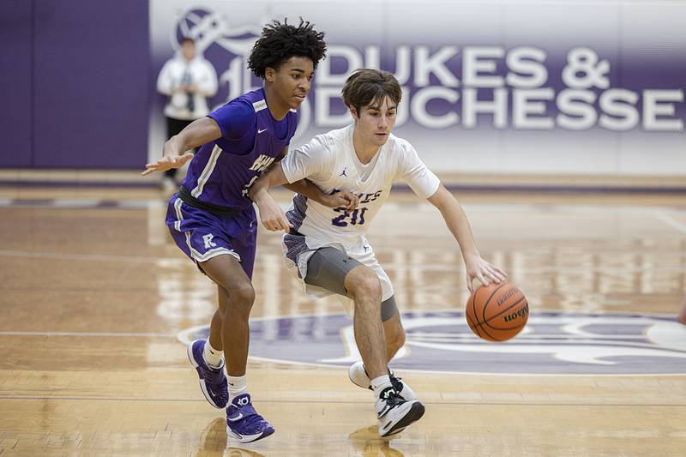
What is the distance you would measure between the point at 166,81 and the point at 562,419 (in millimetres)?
23157

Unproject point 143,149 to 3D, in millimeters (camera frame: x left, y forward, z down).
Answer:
(3140, 33655, -1243)

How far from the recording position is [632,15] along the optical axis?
33.6 m

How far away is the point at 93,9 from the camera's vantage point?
109 feet

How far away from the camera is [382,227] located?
83.6ft

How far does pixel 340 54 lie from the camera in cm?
3350

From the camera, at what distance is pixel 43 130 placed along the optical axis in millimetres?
33409

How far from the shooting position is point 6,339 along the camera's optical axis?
13132mm

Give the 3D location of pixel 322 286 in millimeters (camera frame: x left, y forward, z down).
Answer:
(95, 10023, 274)

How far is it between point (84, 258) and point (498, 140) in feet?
48.1

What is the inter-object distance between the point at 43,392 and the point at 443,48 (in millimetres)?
23556

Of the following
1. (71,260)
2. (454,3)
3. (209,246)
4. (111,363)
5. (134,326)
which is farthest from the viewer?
(454,3)

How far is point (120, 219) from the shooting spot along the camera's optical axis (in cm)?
2637

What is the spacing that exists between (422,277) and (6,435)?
981 centimetres

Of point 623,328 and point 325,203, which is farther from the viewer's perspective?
point 623,328

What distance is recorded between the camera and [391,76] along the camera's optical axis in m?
9.76

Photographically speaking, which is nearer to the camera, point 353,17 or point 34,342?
point 34,342

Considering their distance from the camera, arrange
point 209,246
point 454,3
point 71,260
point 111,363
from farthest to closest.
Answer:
1. point 454,3
2. point 71,260
3. point 111,363
4. point 209,246

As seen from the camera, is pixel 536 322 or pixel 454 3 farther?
pixel 454 3

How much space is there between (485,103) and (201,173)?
24094 millimetres

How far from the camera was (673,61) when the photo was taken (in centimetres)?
3387

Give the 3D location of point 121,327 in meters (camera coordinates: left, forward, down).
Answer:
(1.46, 14.12, 0.65)

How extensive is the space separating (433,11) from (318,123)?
2516mm
